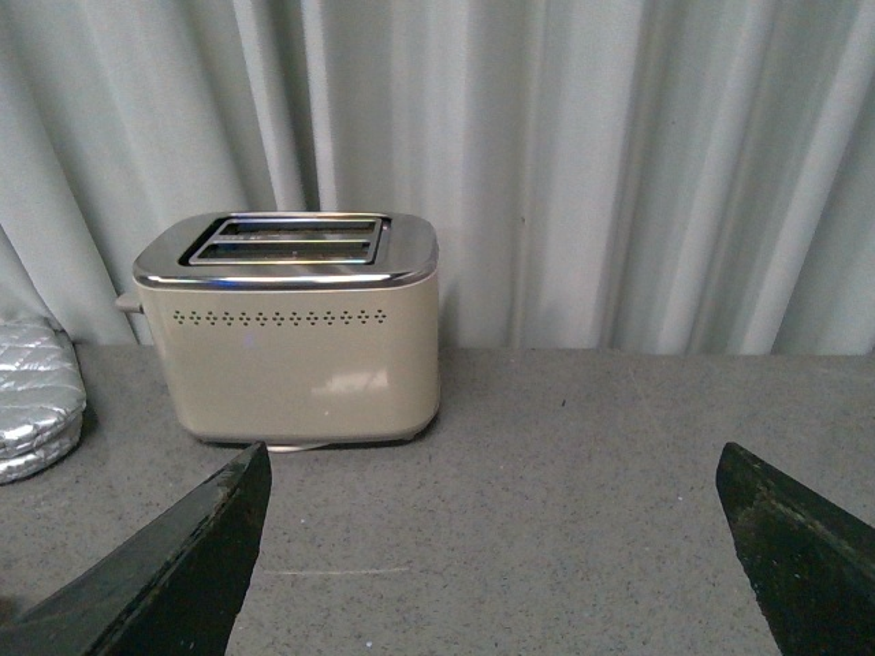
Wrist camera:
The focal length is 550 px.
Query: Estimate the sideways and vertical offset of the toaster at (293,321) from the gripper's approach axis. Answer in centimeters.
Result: left by 12.4, down by 13.8
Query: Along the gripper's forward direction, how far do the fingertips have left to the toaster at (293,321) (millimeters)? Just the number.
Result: 302
